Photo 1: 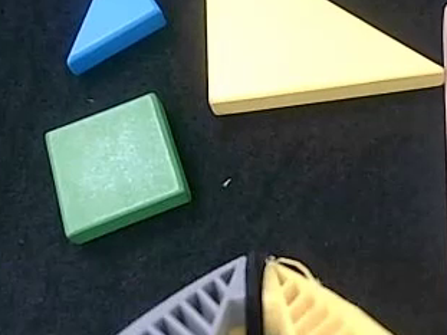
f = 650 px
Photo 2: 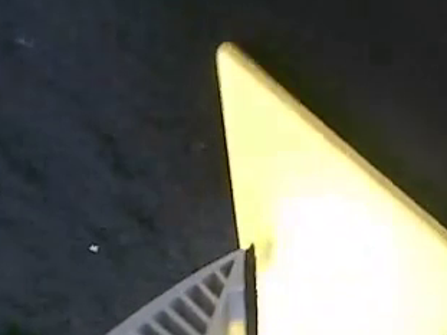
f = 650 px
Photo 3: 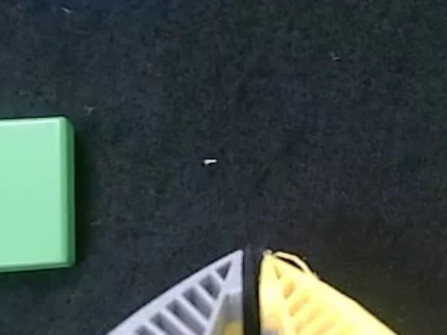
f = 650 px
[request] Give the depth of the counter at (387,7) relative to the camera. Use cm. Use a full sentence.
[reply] The camera is separated from the counter at (387,7) by 17.4 centimetres.
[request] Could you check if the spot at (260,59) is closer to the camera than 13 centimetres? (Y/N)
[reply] N
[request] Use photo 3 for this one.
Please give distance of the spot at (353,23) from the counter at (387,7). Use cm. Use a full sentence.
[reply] The real-world distance between the spot at (353,23) and the counter at (387,7) is approximately 1.1 centimetres.
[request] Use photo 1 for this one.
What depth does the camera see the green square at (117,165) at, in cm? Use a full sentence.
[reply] The camera is separated from the green square at (117,165) by 18.9 centimetres.
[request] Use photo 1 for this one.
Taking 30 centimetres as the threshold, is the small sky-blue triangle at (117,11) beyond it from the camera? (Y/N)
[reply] N
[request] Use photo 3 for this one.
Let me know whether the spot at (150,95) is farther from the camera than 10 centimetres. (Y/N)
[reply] Y
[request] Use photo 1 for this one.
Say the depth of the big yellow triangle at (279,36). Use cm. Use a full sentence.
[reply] From where the picture was taken, the big yellow triangle at (279,36) is about 19.8 centimetres away.
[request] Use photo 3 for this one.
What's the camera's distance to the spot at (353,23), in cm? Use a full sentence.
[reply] Relative to the camera, the spot at (353,23) sits at a depth of 17.4 centimetres.
